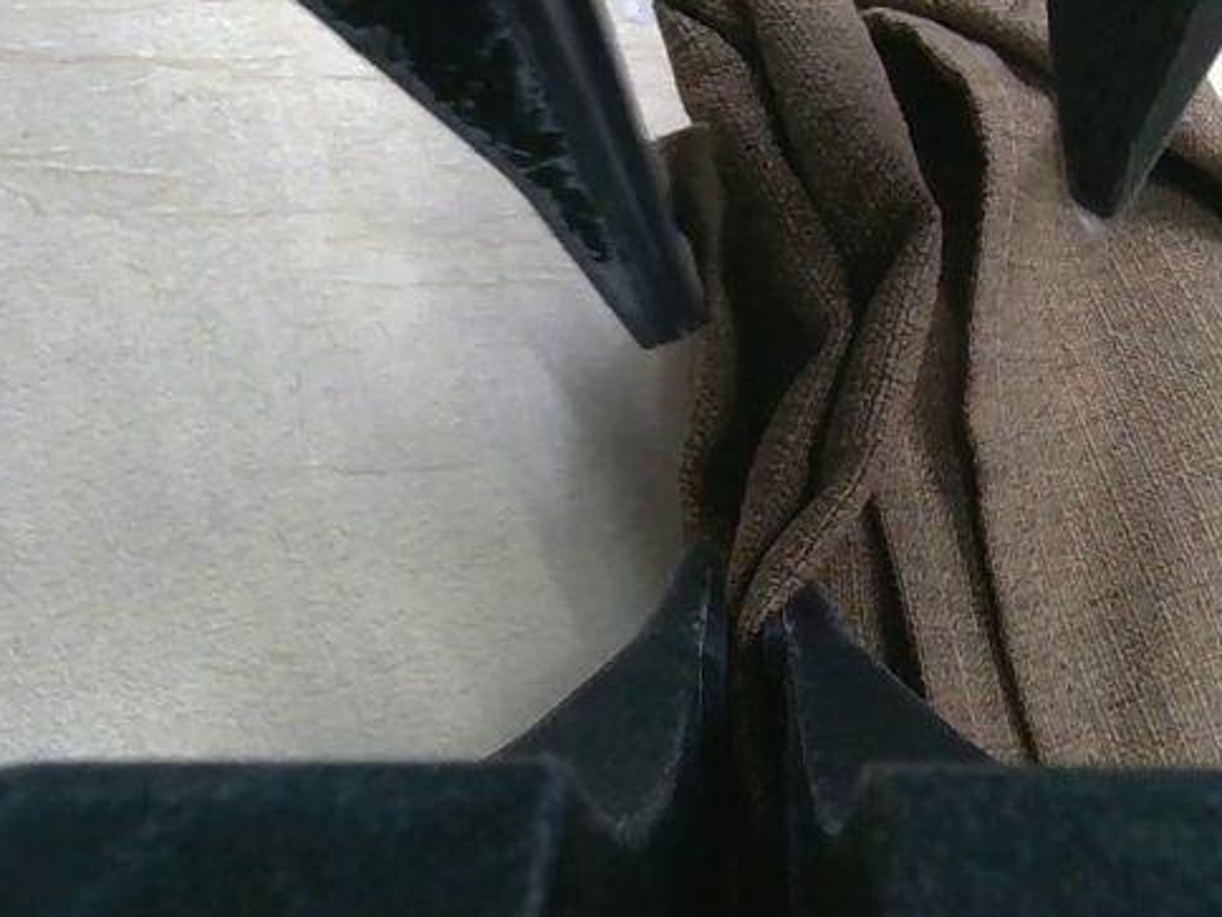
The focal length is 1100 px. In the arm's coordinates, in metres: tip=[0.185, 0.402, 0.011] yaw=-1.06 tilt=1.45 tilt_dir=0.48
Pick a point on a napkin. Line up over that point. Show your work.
Napkin: at (1081, 466)
Where the gripper would land: (745, 571)
Gap right in the picture ≈ 0.049 m
Gap up in the picture ≈ 0.018 m
Picture right, in the arm's axes = (cos(yaw), sin(yaw)) = (cos(-1.06), sin(-1.06)) = (0.489, -0.872)
Picture up, in the arm's axes = (-sin(yaw), cos(yaw)) = (0.872, 0.489)
Move = gap right × picture right + gap up × picture up = 0.049 × (0.489, -0.872) + 0.018 × (0.872, 0.489) = (0.040, -0.034) m
New position = tip + move = (0.185, 0.402) + (0.040, -0.034) = (0.225, 0.368) m
Distance to move = √(0.040² + (-0.034)²) = 0.052 m
Already lined up (within 0.02 m)? 0.052 ≥ 0.02, so no
